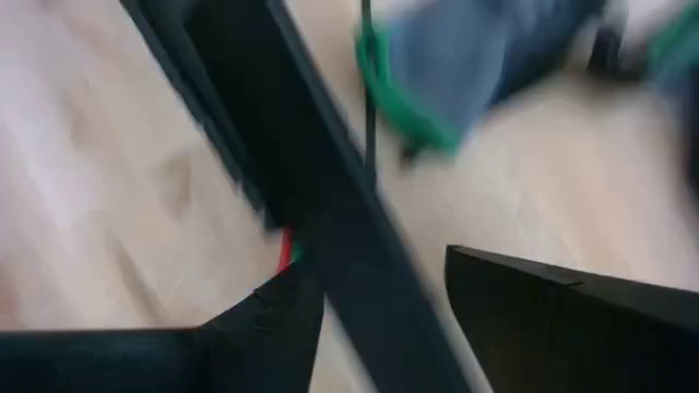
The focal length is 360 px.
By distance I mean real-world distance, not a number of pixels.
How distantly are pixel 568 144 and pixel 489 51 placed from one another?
71 mm

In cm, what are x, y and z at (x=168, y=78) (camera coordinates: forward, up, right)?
(17.7, 6.1, -9.2)

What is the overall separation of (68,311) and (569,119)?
27.7 centimetres

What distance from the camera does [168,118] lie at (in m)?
0.18

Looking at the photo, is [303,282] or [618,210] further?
[618,210]

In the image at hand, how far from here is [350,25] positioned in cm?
18.7

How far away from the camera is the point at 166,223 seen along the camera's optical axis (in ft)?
0.57

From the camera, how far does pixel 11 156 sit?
17.1 cm

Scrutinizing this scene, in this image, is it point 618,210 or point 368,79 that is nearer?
point 368,79

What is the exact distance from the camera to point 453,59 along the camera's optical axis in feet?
0.56

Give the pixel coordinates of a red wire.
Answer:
(286, 250)

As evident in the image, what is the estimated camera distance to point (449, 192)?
18.7cm

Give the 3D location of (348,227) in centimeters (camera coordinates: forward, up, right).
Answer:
(14.3, -1.2, -0.1)

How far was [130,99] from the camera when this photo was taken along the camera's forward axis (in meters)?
0.18

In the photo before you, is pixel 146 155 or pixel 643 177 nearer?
pixel 146 155

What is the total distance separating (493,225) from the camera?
188 millimetres

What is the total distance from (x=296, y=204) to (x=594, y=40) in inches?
7.19

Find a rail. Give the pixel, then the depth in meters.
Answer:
[381,317], 0.151 meters

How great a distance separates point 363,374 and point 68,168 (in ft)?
0.59
